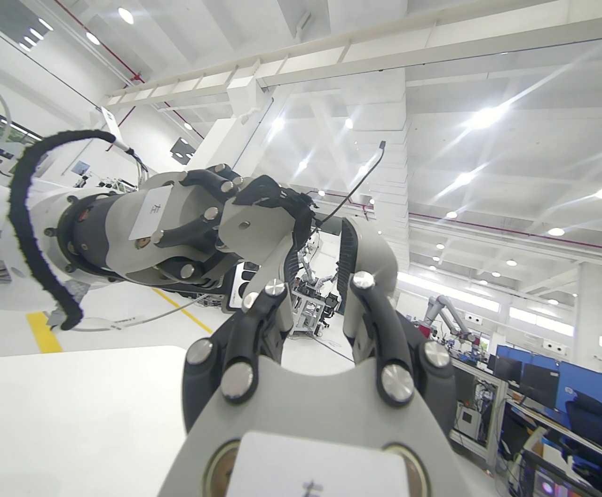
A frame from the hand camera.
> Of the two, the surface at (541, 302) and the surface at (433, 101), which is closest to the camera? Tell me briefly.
That would be the surface at (433, 101).
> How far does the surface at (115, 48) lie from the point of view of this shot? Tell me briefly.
It's 5.18m away.
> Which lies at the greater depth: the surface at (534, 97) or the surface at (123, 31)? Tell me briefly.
My answer is the surface at (123, 31).
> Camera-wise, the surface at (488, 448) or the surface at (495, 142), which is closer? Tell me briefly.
The surface at (488, 448), by the look of it.
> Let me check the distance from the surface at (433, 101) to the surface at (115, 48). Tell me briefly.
It comes to 7.59m.
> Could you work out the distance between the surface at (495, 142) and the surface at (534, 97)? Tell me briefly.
0.77m
